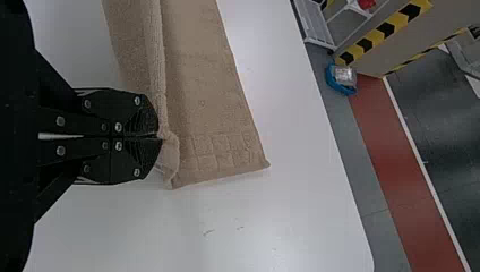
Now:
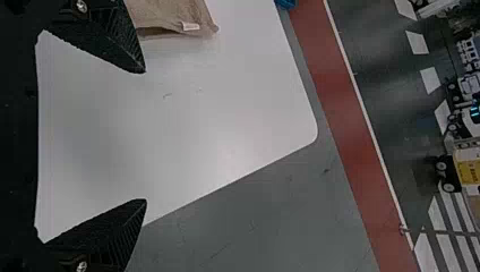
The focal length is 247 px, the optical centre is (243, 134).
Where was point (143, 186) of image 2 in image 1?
out of view
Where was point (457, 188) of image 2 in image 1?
out of view
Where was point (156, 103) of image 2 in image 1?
[195, 245]
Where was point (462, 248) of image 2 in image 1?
out of view
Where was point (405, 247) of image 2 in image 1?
out of view
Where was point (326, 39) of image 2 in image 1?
[389, 123]
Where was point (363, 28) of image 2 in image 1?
[434, 113]
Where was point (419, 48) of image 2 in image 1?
out of view
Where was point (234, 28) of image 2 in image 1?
[285, 155]
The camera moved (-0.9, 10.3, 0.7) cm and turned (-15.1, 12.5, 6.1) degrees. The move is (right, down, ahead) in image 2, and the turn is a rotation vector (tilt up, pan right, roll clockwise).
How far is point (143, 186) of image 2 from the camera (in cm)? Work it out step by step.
In image 1: out of view, so can't triangulate
Depth ≈ 26.7 cm
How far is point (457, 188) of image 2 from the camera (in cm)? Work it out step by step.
In image 1: out of view, so can't triangulate
Depth ≈ 406.5 cm
